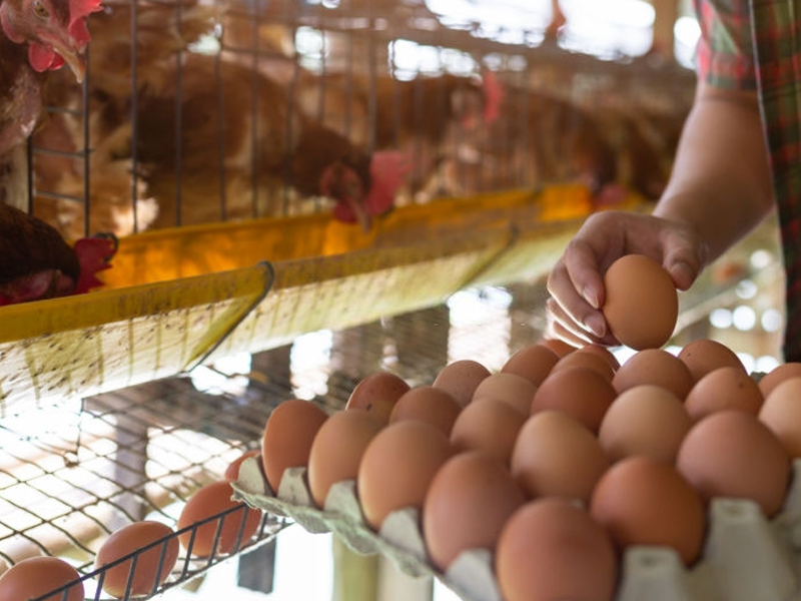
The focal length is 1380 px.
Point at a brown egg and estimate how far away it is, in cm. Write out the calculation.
Location: (650, 507)
Opposite edges: (599, 480), (703, 535)
Size in the image = sqrt((703 - 599)^2 + (535 - 480)^2) = 118 px
Actual size ≈ 5.0 cm
Depth = focal length * actual size / size in the image = 1380 * 5.0 / 118 = 58.5 cm
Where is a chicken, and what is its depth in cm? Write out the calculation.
Location: (251, 152)
Opposite edges: (139, 124), (395, 188)
Size in the image = sqrt((395 - 139)^2 + (188 - 124)^2) = 264 px
Actual size ≈ 20.3 cm
Depth = focal length * actual size / size in the image = 1380 * 20.3 / 264 = 106.1 cm
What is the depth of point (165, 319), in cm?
78.9
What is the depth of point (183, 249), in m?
0.931
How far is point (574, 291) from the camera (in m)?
0.789
